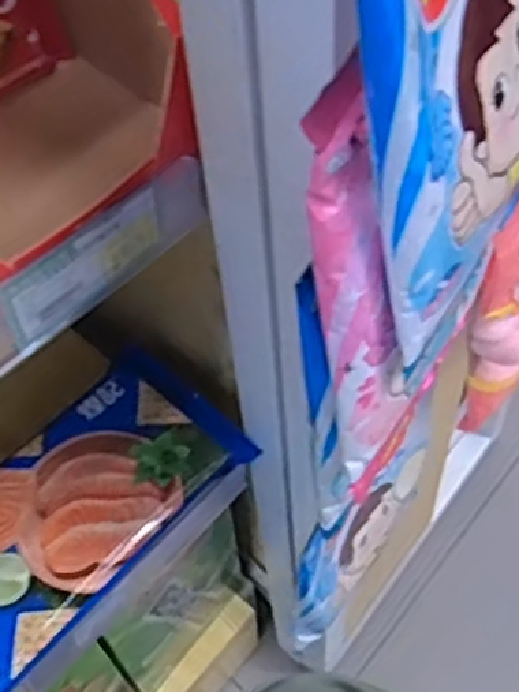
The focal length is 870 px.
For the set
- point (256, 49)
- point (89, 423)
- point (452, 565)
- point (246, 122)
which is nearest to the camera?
point (256, 49)

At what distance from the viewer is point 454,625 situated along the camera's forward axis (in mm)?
1090

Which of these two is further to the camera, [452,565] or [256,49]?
[452,565]

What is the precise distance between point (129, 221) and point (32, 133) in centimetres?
7.6

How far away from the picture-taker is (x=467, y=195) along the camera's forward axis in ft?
0.828

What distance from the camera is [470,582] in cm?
109.1

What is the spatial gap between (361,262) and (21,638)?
0.320 meters

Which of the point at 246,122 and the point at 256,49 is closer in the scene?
the point at 256,49

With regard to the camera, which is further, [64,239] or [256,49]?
[64,239]

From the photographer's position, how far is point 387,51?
186mm

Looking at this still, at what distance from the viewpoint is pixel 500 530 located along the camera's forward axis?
1084mm

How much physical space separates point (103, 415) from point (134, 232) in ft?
0.723

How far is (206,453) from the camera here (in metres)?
0.526

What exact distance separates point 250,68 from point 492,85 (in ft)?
0.267

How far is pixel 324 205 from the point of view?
0.755 ft

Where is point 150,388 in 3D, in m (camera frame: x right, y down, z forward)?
(-0.065, 0.024, 0.549)

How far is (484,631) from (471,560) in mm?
84

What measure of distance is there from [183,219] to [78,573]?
21.8 cm

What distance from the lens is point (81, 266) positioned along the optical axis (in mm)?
329

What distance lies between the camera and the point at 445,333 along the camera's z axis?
1.156ft

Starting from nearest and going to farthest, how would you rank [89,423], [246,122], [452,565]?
1. [246,122]
2. [89,423]
3. [452,565]

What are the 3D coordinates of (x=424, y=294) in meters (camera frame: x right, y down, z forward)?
(0.050, -0.016, 0.261)

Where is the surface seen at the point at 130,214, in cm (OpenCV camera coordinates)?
(-4.9, -5.0, 33.2)
